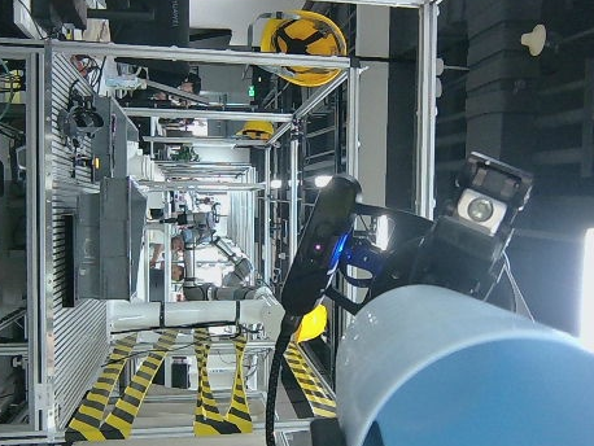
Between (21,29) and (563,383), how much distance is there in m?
1.900

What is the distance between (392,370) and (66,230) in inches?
74.60

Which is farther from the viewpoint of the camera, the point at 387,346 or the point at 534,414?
the point at 534,414

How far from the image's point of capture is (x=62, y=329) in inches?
70.48

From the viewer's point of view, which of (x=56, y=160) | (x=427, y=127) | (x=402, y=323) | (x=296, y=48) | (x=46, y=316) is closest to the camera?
(x=402, y=323)

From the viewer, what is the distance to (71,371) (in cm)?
188.6

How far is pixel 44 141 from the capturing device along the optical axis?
1.705 m

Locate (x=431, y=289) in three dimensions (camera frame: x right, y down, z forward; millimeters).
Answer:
(45, 22, 201)

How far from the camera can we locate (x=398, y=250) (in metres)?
0.311

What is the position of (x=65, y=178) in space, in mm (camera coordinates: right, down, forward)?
(-722, -139, 1882)

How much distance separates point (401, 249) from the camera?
0.311 m

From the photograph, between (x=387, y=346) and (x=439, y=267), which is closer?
(x=387, y=346)

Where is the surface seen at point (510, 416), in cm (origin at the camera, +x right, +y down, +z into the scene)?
(6.9, 6.2, 19.2)

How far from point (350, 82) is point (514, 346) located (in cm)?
183.3

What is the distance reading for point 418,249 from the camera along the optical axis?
0.277m

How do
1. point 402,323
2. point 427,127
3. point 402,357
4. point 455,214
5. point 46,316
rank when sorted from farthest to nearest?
point 46,316 → point 427,127 → point 455,214 → point 402,323 → point 402,357

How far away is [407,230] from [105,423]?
1630 mm

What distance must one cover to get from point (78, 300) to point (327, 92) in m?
1.094

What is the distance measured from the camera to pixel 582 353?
0.150 m

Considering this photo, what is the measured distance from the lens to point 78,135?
1989 mm

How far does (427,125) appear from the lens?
1.330 metres

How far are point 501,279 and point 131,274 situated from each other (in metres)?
1.789

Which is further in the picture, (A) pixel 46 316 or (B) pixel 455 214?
(A) pixel 46 316
